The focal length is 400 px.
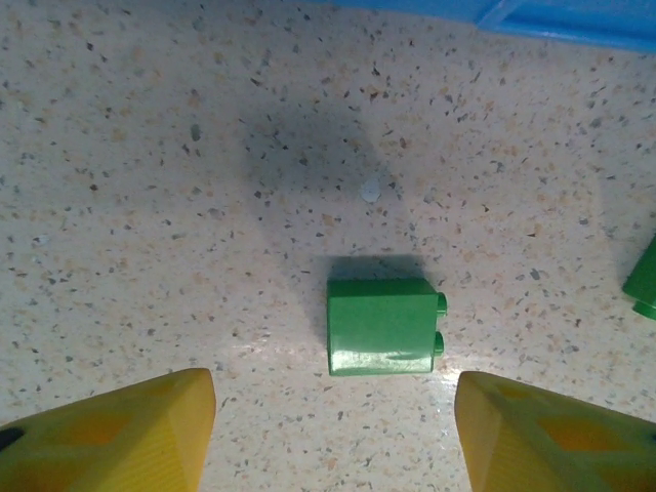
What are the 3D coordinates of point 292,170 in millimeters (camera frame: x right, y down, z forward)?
(-12, -26, 140)

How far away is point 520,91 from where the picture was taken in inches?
5.36

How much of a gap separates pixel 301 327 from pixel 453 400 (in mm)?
72

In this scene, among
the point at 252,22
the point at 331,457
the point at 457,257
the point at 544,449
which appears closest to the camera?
the point at 544,449

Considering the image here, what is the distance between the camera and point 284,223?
0.475 ft

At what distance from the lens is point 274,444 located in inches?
6.66

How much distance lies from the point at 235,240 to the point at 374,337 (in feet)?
0.20

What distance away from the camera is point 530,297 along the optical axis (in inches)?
6.16

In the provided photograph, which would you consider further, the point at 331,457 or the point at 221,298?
the point at 331,457

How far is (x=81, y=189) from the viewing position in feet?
0.46

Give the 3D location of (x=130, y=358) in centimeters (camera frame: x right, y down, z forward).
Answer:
(-7.8, 4.4, 15.6)

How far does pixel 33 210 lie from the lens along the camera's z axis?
140mm

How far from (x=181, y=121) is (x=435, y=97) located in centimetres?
8.6

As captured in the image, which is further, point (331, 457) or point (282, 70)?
point (331, 457)

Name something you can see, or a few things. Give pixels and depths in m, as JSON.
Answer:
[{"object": "green lego", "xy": [644, 278], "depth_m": 0.150}]

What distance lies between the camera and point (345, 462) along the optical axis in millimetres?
173

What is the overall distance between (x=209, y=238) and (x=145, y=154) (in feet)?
0.12

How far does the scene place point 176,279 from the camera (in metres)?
0.15
